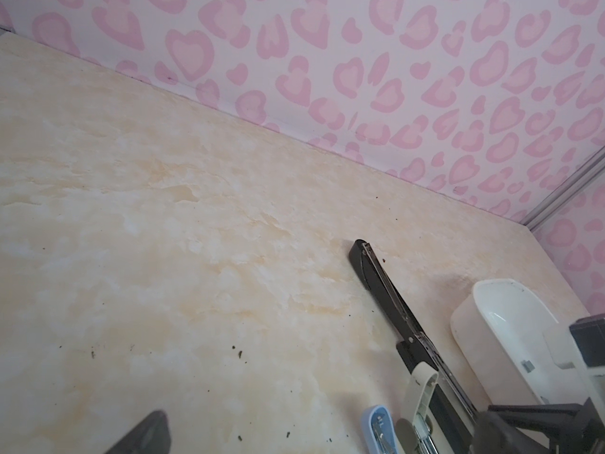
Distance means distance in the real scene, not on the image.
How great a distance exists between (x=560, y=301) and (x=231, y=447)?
2.321ft

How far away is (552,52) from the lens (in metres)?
0.586

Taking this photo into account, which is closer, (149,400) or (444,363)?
(149,400)

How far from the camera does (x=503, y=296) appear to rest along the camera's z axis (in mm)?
475

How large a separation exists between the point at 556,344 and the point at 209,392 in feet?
0.946

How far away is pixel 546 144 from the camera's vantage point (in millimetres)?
711

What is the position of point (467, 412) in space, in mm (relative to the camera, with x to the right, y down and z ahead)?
(176, 185, 319)

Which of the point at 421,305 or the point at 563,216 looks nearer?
the point at 421,305

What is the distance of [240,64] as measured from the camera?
0.561 metres

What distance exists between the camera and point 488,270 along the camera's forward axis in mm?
593

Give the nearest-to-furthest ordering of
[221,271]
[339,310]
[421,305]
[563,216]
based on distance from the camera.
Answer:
[221,271] → [339,310] → [421,305] → [563,216]

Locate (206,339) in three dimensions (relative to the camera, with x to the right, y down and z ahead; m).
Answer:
(-0.089, 0.098, 0.295)

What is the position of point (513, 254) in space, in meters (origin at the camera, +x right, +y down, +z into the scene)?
(0.473, 0.059, 0.687)

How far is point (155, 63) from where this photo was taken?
55.2cm

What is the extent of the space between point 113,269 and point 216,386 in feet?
0.467

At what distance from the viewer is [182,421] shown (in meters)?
0.245

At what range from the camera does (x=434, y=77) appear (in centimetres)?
59.9

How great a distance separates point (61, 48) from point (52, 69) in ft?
0.304

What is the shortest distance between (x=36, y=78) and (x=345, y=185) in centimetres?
45.7

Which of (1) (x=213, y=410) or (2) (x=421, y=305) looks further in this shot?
(2) (x=421, y=305)

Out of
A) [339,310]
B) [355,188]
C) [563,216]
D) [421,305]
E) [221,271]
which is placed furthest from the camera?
[563,216]

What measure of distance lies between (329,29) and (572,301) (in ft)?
2.336

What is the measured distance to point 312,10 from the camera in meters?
0.520
